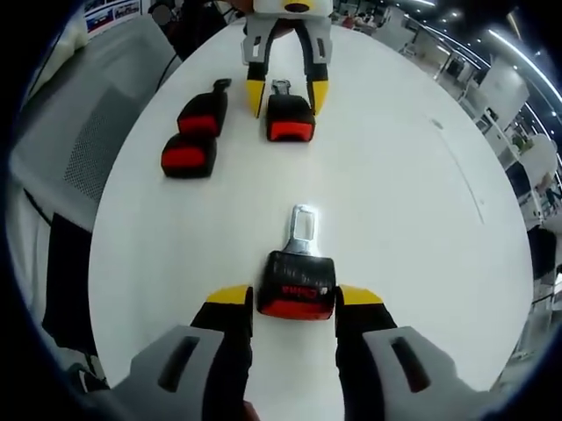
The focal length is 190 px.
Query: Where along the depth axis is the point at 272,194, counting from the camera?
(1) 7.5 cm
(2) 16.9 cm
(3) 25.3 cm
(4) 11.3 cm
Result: (2) 16.9 cm
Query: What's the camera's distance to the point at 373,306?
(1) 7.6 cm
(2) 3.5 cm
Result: (1) 7.6 cm
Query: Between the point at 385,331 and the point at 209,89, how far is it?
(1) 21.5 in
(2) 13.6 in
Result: (2) 13.6 in
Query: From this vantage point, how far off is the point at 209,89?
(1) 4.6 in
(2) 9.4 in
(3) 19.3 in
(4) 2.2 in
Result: (2) 9.4 in
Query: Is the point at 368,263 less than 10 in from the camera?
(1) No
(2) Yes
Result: (2) Yes
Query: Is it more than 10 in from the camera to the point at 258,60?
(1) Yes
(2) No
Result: (2) No
